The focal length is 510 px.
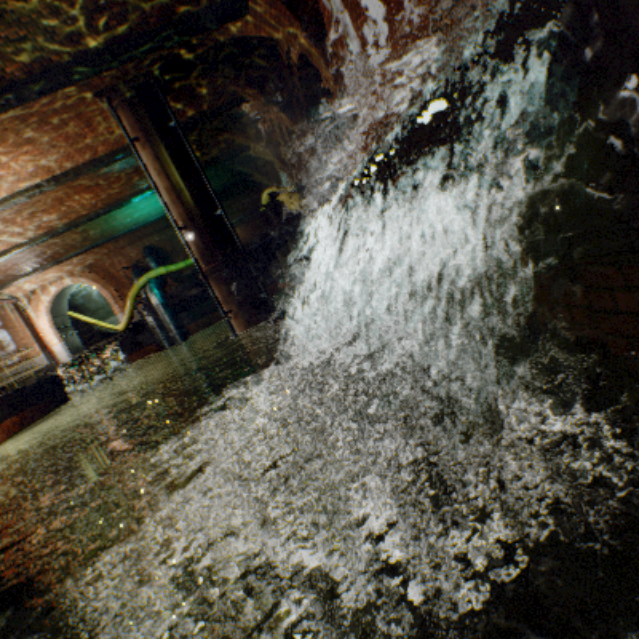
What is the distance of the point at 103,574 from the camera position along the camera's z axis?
43.9 feet

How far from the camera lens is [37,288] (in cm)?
2823

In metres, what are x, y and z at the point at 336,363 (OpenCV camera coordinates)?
(0.59, 1.37, 15.85)

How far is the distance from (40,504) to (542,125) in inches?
724

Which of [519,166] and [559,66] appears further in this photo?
[519,166]

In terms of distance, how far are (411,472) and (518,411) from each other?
18.4ft

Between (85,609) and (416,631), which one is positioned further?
(85,609)

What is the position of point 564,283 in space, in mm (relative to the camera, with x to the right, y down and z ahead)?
(1177, -171, 2336)

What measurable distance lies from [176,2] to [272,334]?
684 centimetres

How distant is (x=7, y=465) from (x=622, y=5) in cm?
1827

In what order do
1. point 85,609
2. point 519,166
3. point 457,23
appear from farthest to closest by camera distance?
point 85,609, point 457,23, point 519,166

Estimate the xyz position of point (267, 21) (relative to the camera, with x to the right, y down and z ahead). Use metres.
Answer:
(-0.94, -5.69, 9.96)

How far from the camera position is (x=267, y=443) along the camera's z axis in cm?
1770

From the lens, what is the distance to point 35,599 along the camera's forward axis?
42.3 feet

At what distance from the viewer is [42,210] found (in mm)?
17256

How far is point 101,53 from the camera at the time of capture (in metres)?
9.24

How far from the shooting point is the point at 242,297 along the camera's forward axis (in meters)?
12.2

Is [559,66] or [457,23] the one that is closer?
[559,66]

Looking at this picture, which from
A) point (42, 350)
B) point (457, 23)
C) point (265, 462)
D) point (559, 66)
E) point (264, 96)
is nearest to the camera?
point (559, 66)

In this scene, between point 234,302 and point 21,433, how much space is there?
9.85 m

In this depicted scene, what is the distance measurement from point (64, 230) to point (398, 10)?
622 inches

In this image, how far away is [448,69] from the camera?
20.6 feet

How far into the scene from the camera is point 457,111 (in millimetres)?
6324
